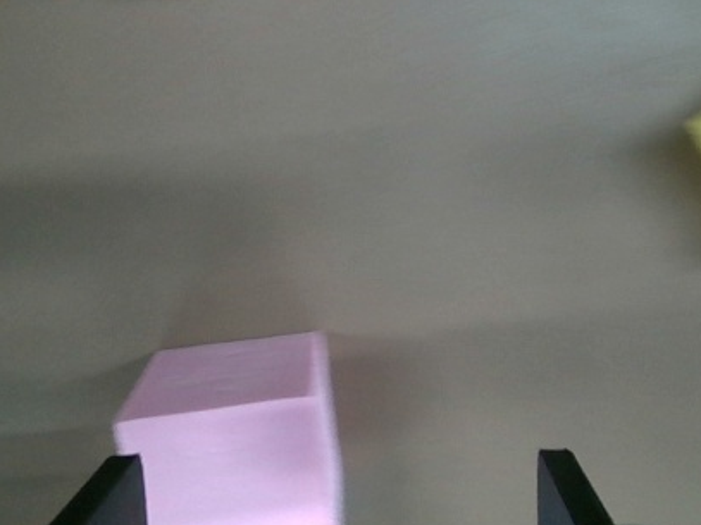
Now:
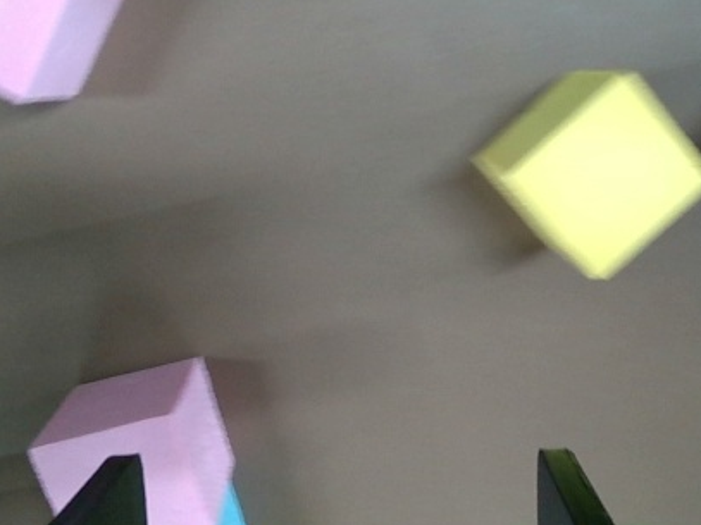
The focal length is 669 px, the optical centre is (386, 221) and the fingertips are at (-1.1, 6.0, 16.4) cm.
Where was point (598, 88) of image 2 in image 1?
out of view
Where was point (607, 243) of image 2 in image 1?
out of view
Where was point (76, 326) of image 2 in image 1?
[173, 272]
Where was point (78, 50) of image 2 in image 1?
out of view
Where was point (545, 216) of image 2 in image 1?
out of view
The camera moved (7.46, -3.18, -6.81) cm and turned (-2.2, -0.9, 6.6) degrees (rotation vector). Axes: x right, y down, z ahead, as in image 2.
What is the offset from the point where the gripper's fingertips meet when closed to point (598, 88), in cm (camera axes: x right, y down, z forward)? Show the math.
In image 1: out of view, so can't triangulate
Depth ~ 26.5 cm
Right of the camera = (x - centre x) * depth / focal length = (598 - 386) * 26.5 / 669 = 8.4 cm
Down from the camera = (y - centre y) * depth / focal length = (88 - 221) * 26.5 / 669 = -5.3 cm
Offset = (right, down, depth) - fingertips = (8.4, -5.3, 26.5) - (-1.1, 6.0, 16.4) = (9.5, -11.3, 10.1) cm
Between the fingers? no
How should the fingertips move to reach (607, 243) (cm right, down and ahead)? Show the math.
In image 1: out of view, so can't triangulate
Depth ~ 27.4 cm
Right of the camera = (x - centre x) * depth / focal length = (607 - 386) * 27.4 / 669 = 9.1 cm
Down from the camera = (y - centre y) * depth / focal length = (243 - 221) * 27.4 / 669 = 0.9 cm
Offset = (right, down, depth) - fingertips = (9.1, 0.9, 27.4) - (-1.1, 6.0, 16.4) = (10.2, -5.1, 11.0) cm
Between the fingers? no
